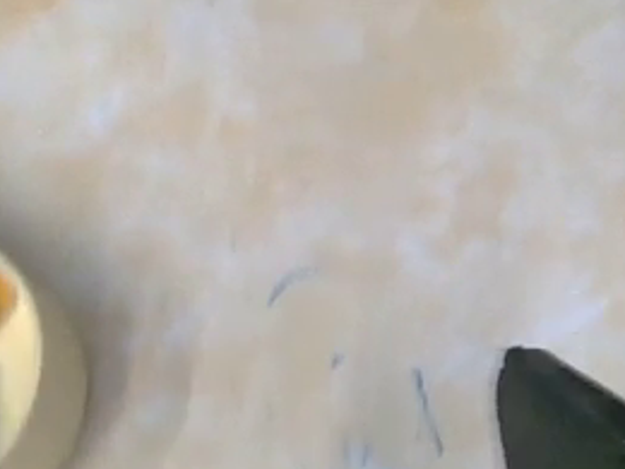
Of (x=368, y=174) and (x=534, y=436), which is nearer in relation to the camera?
(x=534, y=436)

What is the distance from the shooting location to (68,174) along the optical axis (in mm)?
333

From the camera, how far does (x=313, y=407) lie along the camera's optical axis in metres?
0.295

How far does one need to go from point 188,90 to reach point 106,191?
4.3 centimetres

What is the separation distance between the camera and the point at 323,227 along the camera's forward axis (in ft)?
1.030

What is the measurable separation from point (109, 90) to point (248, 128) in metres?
0.051

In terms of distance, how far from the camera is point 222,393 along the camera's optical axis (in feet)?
0.987

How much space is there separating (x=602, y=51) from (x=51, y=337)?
0.604ft

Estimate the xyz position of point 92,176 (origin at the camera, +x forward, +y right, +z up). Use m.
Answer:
(0.332, -0.071, 0.019)

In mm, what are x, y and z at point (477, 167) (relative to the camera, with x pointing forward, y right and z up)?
(313, 49, 20)

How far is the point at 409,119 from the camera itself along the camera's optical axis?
0.322m

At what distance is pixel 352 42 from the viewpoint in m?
0.335

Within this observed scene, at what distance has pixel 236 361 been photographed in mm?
303

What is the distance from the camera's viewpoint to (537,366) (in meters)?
0.141

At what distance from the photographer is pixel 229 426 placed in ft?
0.973

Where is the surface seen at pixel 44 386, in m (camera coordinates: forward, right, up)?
(0.275, -0.071, -0.040)

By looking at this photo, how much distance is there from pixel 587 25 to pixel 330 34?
3.17 inches

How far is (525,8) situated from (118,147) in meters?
0.137

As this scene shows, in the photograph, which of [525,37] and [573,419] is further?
[525,37]

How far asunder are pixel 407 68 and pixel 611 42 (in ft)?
0.205
